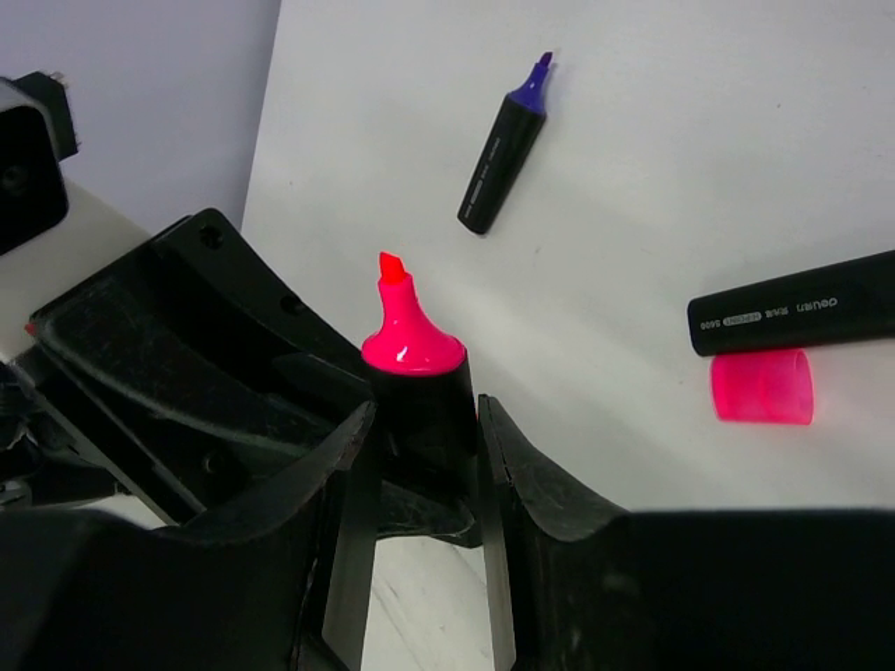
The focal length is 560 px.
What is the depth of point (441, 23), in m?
0.350
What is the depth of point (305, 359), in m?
0.170
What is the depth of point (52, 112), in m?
0.147
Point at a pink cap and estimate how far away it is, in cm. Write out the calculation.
Position in the image: (765, 387)
Opposite edges: (762, 352), (762, 422)
Span in pixels = 422 - 352 = 70 px
Actual span ~ 2.5 cm
Distance = focal length * actual span / span in pixels = 560 * 2.5 / 70 = 20.0 cm
